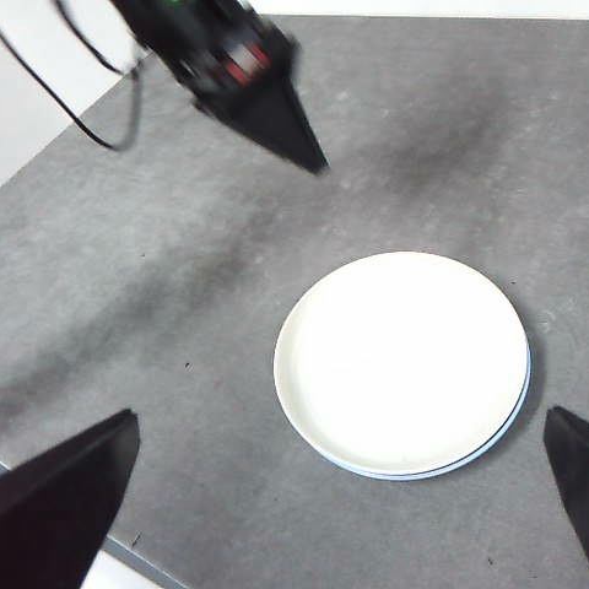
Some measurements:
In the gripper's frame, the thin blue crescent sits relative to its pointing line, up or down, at 0.176 metres down.
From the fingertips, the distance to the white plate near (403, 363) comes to 0.350 metres.
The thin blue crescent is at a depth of 0.388 metres.
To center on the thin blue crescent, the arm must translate right.
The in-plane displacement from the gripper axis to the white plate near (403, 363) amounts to 0.052 metres right and 0.153 metres down.
